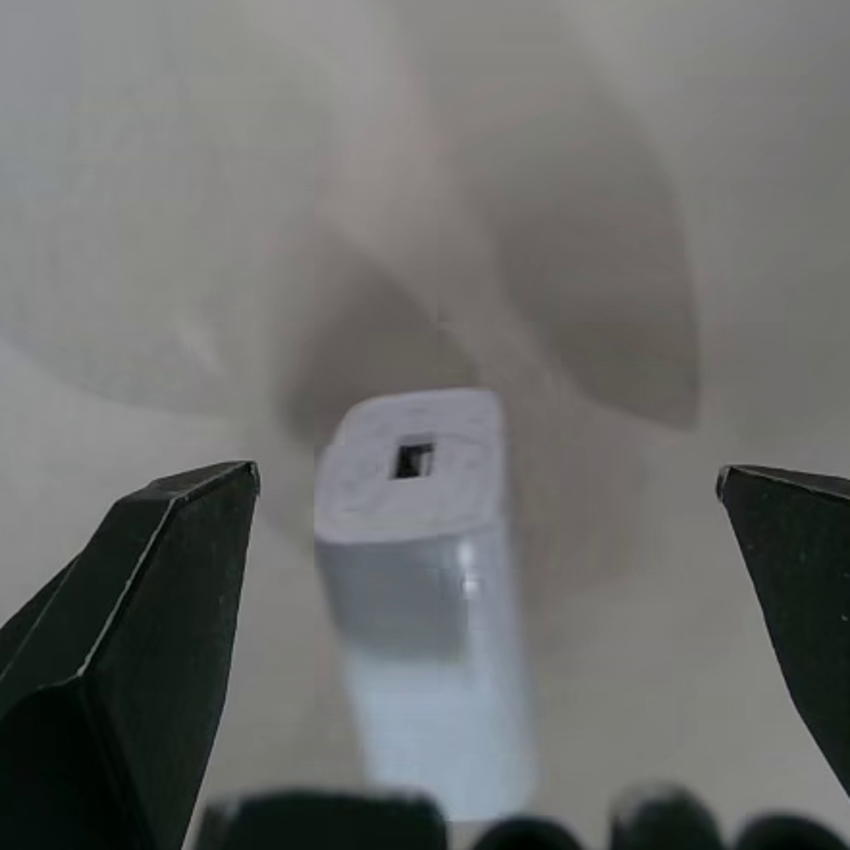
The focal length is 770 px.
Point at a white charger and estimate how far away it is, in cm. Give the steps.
Position in the image: (421, 590)
Opposite edges: (332, 617), (517, 600)
Size in the image = sqrt((517 - 332)^2 + (617 - 600)^2) = 186 px
Real size: about 2.3 cm
Depth = focal length * real size / size in the image = 770 * 2.3 / 186 = 9.5 cm
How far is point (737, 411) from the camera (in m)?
0.113
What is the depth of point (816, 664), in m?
0.082
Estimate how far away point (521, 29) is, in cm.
9.3
